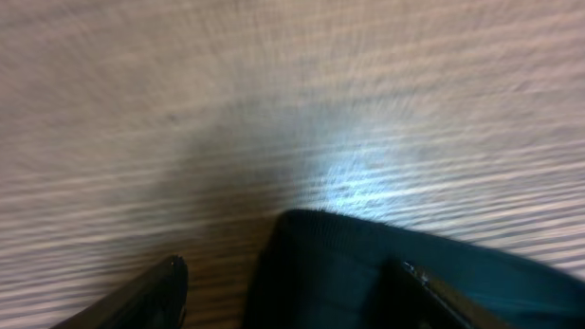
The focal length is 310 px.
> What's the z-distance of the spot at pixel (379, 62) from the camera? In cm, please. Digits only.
12.0
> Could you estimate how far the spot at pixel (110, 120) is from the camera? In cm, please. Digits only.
11.3
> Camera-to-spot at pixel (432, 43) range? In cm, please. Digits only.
12.2
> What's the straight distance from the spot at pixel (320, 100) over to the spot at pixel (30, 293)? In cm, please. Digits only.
12.0
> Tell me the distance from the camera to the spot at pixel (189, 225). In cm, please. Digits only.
10.8
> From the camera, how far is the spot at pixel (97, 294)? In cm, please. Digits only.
10.3
